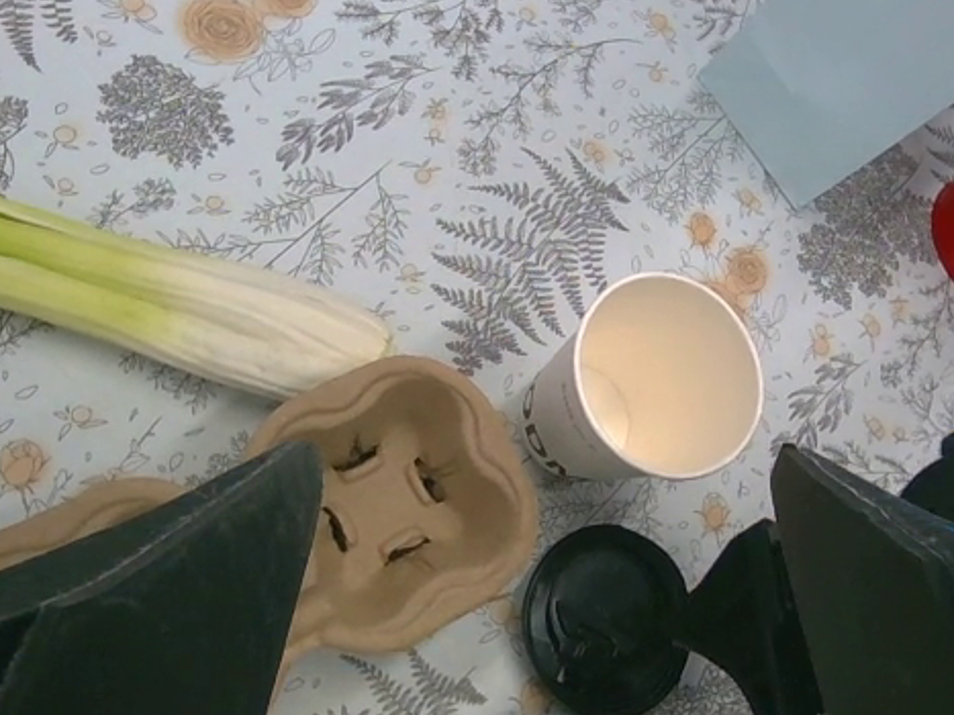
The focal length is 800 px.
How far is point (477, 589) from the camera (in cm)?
31.3
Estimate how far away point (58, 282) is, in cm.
32.8
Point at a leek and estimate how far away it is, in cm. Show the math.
Location: (121, 289)
Edges: (126, 348), (157, 246)
Size in the image = sqrt((157 - 126)^2 + (348 - 246)^2) = 107 px
Real size ≈ 4.5 cm
Depth = focal length * real size / size in the image = 800 * 4.5 / 107 = 33.6 cm
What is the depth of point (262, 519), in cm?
12.2
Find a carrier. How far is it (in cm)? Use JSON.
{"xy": [397, 503], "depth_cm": 35.3}
